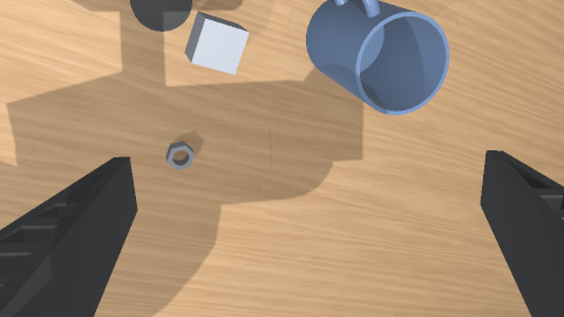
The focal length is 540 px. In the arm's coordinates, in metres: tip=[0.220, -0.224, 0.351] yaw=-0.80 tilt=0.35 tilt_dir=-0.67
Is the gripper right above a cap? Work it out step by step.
Cap: pixel (161, 0)
Where the gripper would land: (173, 11)
Offset right in the image: about -0.007 m
Offset up in the image: about 0.008 m
Image right, in the arm's axes = (cos(yaw), sin(yaw)) = (cos(-0.80), sin(-0.80)) = (0.697, -0.717)
Image up, in the arm's axes = (-sin(yaw), cos(yaw)) = (0.717, 0.697)
Move = offset right * image right + offset up * image up = -0.007 * (0.697, -0.717) + 0.008 * (0.717, 0.697) = (0.001, 0.011) m
New position = tip + move = (0.220, -0.224) + (0.001, 0.011) = (0.221, -0.213) m
Distance to move = sqrt(0.001^2 + 0.011^2) = 0.011 m
Lined up (within 0.02 m)? 0.011 < 0.02, so yes
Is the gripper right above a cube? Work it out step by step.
Cube: pixel (216, 42)
Where the gripper would land: (173, 11)
Offset right in the image: about 0.026 m
Offset up in the image: about -0.022 m
Image right, in the arm's axes = (cos(yaw), sin(yaw)) = (cos(-0.80), sin(-0.80)) = (0.697, -0.717)
Image up, in the arm's axes = (-sin(yaw), cos(yaw)) = (0.717, 0.697)
Move = offset right * image right + offset up * image up = 0.026 * (0.697, -0.717) + (-0.022) * (0.717, 0.697) = (0.002, -0.034) m
New position = tip + move = (0.220, -0.224) + (0.002, -0.034) = (0.222, -0.258) m
Distance to move = sqrt(0.002^2 + (-0.034)^2) = 0.034 m
Lined up (within 0.02 m)? 0.034 >= 0.02, so no
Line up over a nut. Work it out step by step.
Nut: pixel (181, 162)
Where the gripper would land: (173, 11)
Offset right in the image: about -0.003 m
Offset up in the image: about -0.124 m
Image right, in the arm's axes = (cos(yaw), sin(yaw)) = (cos(-0.80), sin(-0.80)) = (0.697, -0.717)
Image up, in the arm's axes = (-sin(yaw), cos(yaw)) = (0.717, 0.697)
Move = offset right * image right + offset up * image up = -0.003 * (0.697, -0.717) + (-0.124) * (0.717, 0.697) = (-0.091, -0.084) m
New position = tip + move = (0.220, -0.224) + (-0.091, -0.084) = (0.129, -0.308) m
Distance to move = sqrt((-0.091)^2 + (-0.084)^2) = 0.124 m
Lined up to begin with (within 0.02 m)? 0.124 >= 0.02, so no
